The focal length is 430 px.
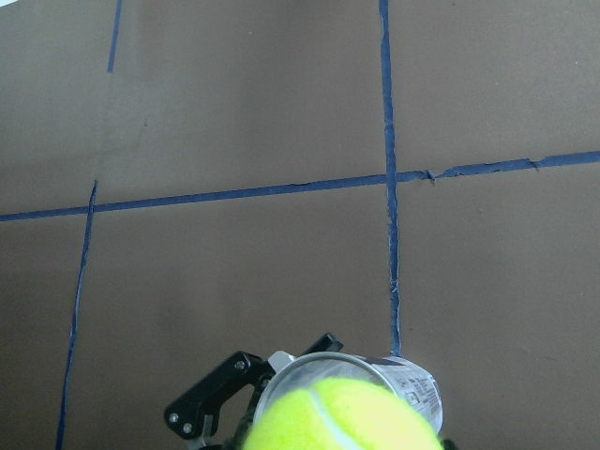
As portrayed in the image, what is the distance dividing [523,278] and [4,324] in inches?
25.30

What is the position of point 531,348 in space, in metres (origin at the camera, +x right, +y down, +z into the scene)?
(0.193, 0.105, 0.363)

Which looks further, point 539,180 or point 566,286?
point 539,180

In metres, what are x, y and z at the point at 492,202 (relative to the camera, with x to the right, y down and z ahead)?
(0.177, -0.019, 0.401)

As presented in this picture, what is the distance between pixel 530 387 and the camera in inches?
14.04

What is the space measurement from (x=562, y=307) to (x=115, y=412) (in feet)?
1.550

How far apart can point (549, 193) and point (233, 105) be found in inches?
14.18

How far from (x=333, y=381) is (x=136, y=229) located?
448 mm

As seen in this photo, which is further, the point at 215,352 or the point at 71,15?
the point at 71,15

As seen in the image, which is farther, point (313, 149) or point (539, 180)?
point (313, 149)

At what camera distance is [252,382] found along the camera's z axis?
23.4cm

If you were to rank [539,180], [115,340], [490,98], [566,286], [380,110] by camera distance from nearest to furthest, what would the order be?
1. [566,286]
2. [539,180]
3. [490,98]
4. [380,110]
5. [115,340]

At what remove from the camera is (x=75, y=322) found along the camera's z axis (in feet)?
1.790

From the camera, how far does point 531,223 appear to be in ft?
1.264

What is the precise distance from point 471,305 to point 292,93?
30.4cm

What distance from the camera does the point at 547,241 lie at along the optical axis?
14.85 inches

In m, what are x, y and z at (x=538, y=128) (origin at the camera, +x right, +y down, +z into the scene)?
(0.220, -0.088, 0.401)

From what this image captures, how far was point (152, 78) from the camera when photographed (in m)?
0.598

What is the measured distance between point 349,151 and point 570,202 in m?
0.212

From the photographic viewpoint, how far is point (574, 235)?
371 millimetres

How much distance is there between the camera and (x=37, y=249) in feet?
1.972

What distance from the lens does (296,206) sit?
473 millimetres

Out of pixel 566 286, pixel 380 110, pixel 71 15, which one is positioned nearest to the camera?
pixel 566 286
